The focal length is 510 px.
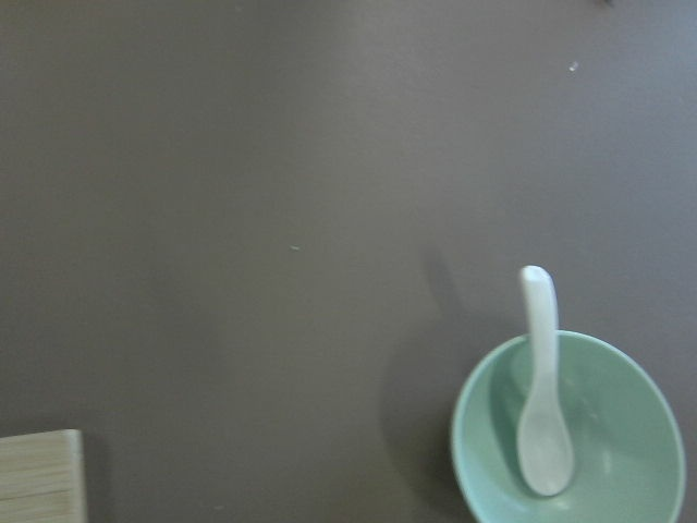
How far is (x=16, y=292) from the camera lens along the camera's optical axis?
11.82 inches

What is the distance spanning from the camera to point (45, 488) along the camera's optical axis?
0.265 metres

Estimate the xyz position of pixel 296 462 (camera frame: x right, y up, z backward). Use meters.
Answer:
(-0.031, -0.118, -0.299)

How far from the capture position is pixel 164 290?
0.312 m

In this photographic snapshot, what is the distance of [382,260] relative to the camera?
334 mm

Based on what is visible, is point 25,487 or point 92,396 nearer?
point 25,487

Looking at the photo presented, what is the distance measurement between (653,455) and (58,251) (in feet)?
1.207

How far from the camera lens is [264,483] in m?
0.295

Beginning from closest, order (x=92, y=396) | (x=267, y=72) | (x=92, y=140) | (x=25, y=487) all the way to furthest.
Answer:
(x=25, y=487), (x=92, y=396), (x=92, y=140), (x=267, y=72)

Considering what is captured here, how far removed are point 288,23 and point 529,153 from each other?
19.8 cm

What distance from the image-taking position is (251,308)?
1.035ft

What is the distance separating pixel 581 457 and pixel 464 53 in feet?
0.941

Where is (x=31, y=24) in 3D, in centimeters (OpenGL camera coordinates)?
(-21.4, 16.1, -33.8)

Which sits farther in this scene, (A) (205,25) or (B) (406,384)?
(A) (205,25)

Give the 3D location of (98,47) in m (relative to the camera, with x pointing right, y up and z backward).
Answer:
(-0.169, 0.146, -0.341)

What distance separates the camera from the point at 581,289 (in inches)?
13.66

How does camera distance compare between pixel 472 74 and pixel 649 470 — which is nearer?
pixel 649 470

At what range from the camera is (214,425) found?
29.8cm

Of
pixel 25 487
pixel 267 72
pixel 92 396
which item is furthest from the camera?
pixel 267 72

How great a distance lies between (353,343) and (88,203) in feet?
0.618

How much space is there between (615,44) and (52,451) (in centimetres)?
47.8

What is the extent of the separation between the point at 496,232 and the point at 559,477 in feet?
0.517

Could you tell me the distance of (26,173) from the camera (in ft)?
1.038
